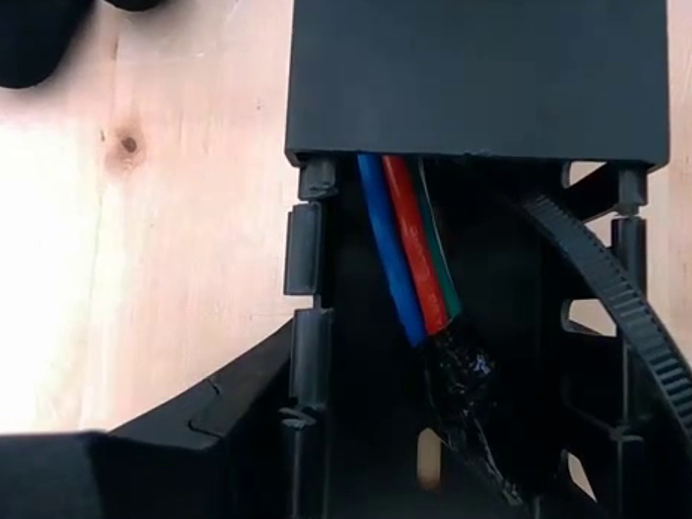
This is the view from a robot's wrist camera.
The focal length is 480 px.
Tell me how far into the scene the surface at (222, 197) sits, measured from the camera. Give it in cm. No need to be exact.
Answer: 12 centimeters
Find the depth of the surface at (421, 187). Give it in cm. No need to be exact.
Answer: 8 centimeters
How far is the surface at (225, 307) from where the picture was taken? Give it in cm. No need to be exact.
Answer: 12 centimeters
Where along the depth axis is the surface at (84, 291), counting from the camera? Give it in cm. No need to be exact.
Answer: 12 centimeters
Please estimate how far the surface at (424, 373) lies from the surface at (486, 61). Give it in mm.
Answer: 55 millimeters
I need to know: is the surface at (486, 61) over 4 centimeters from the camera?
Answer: yes
